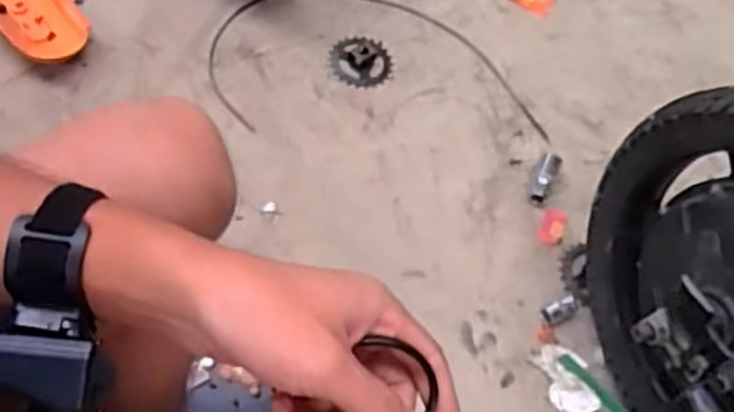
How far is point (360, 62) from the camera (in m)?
1.060
